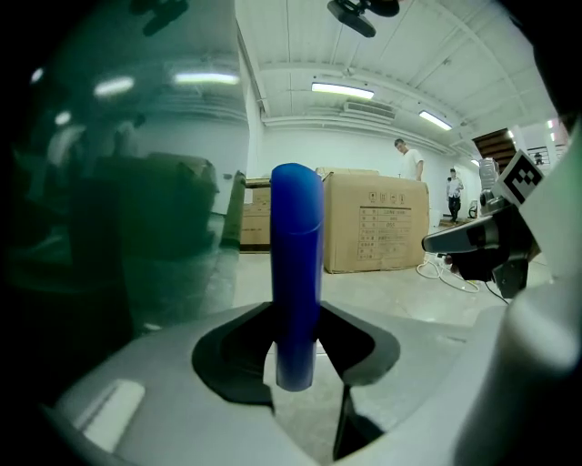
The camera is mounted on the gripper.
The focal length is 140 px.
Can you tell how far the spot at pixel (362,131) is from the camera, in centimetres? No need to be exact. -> Depth: 286 centimetres.
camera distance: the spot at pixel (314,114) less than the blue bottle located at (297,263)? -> No.
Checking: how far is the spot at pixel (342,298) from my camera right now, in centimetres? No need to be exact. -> Close to 40 centimetres.
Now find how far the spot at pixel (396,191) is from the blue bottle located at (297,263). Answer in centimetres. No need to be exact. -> Around 66 centimetres, point to point.
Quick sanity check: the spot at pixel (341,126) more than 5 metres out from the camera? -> No.
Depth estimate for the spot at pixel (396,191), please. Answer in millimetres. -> Close to 506 millimetres.
